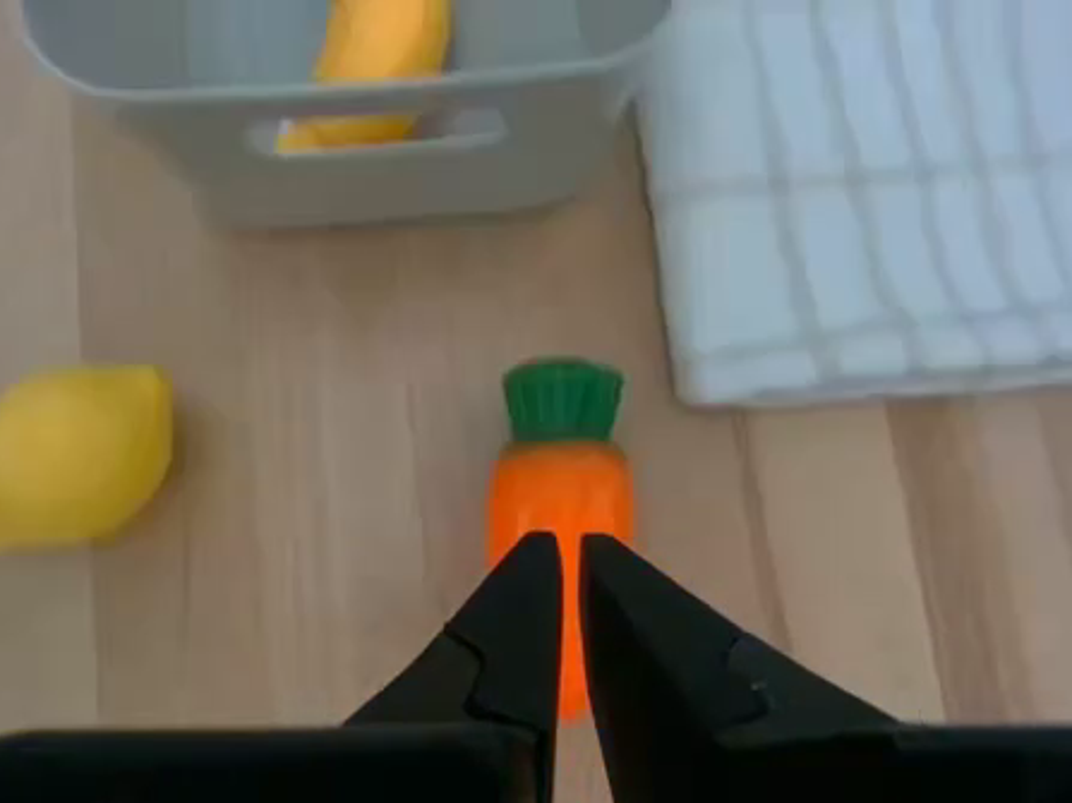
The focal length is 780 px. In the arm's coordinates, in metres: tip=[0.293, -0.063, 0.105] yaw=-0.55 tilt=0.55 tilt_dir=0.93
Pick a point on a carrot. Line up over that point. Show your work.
Carrot: pixel (557, 490)
Where the gripper would land: (521, 585)
Error right in the picture ~ 0.007 m
Error up in the picture ~ 0.023 m
Picture right, in the arm's axes = (cos(yaw), sin(yaw)) = (cos(-0.55), sin(-0.55)) = (0.853, -0.523)
Picture up, in the arm's axes = (-sin(yaw), cos(yaw)) = (0.523, 0.853)
Move = error right * picture right + error up * picture up = 0.007 * (0.853, -0.523) + 0.023 * (0.523, 0.853) = (0.018, 0.016) m
New position = tip + move = (0.293, -0.063) + (0.018, 0.016) = (0.311, -0.047) m
Distance to move = sqrt(0.018**2 + 0.016**2) = 0.024 m
Lined up before the move (within 0.02 m)? 0.024 >= 0.02, so no
